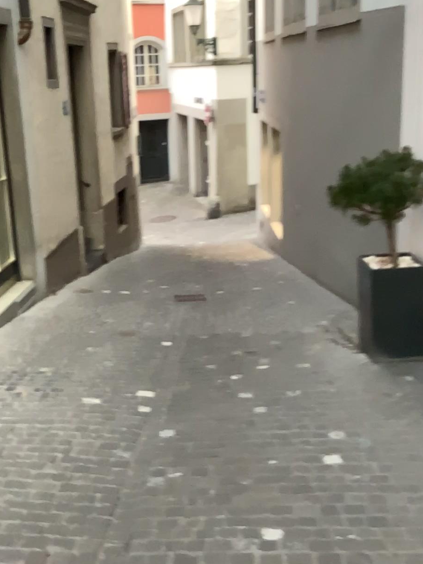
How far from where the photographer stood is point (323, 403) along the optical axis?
4561 millimetres

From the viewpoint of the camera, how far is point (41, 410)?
448cm

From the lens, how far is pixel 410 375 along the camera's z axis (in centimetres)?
504

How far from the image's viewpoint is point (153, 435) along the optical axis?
4126 mm

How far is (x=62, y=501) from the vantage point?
333cm

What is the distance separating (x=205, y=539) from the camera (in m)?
2.99

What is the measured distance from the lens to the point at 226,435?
4.10 m

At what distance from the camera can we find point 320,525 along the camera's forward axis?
3.06 metres

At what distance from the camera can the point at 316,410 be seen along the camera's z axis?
444cm
